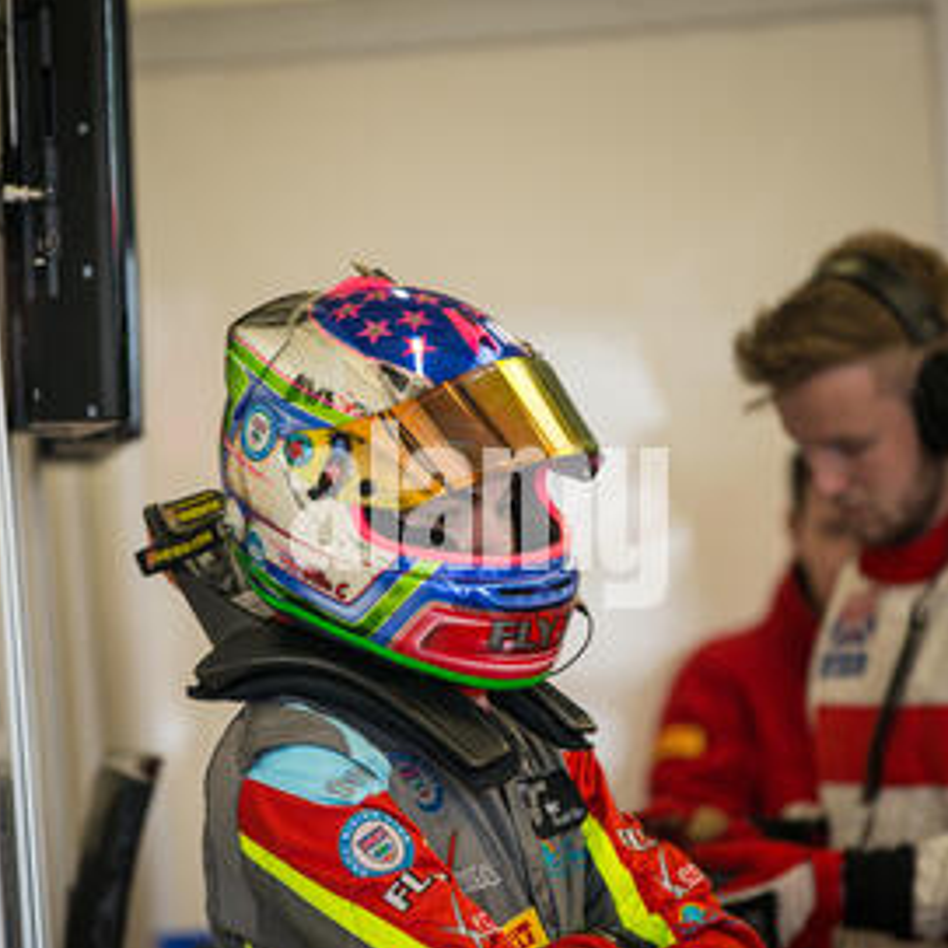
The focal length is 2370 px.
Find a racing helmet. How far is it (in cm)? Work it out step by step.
Position in the image: (404, 477)
Opposite edges: (281, 299), (540, 680)
Apparent span = √((540 - 281)² + (680 - 299)²) = 461 px
Real span ≈ 28.0 cm
Distance = focal length × real span / apparent span = 2370 × 28.0 / 461 = 143.9 cm
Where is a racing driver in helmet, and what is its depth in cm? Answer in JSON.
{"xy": [421, 704], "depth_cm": 143.3}
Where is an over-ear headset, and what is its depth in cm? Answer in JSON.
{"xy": [946, 372], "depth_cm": 192.2}
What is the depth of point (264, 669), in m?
1.44
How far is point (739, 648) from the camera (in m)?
2.61
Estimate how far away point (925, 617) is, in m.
2.08
